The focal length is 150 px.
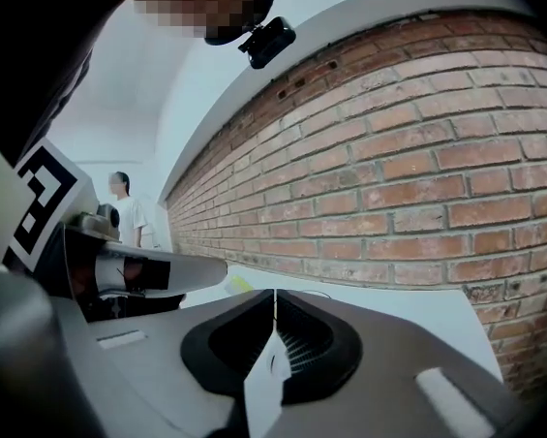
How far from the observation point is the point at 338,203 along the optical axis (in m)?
0.338

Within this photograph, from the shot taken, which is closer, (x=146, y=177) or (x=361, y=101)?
(x=361, y=101)

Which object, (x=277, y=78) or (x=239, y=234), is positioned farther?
(x=239, y=234)

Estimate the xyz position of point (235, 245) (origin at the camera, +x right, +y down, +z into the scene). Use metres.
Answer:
(-0.176, 0.125, 0.670)

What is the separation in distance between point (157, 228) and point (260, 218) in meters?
2.213

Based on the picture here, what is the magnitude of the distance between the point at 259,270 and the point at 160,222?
7.138ft

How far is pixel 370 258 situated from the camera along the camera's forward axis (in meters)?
0.295

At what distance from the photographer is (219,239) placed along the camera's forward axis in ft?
2.586

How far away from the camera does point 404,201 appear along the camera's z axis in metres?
0.238

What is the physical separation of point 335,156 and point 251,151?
34.1 cm

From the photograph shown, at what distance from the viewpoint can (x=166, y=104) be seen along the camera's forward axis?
138.7 cm

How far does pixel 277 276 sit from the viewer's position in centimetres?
49.4

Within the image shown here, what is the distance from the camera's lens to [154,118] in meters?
1.859

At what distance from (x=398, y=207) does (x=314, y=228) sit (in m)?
0.210

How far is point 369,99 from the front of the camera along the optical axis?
9.71 inches

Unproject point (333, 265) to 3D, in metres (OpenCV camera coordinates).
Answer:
(0.156, 0.121, 0.359)

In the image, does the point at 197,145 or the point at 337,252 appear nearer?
the point at 337,252
